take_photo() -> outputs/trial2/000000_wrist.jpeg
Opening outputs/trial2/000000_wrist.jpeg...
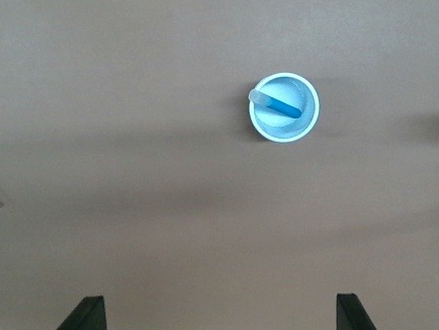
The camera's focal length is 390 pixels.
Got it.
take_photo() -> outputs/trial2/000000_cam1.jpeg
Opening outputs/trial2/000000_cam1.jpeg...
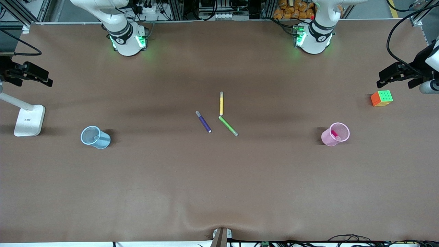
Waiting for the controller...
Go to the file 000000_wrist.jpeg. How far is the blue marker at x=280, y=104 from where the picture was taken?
53.7cm
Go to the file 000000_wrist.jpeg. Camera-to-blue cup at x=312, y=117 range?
50.4cm
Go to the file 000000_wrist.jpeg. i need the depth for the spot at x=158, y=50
59.0cm
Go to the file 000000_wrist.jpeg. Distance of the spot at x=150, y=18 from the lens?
58.0cm
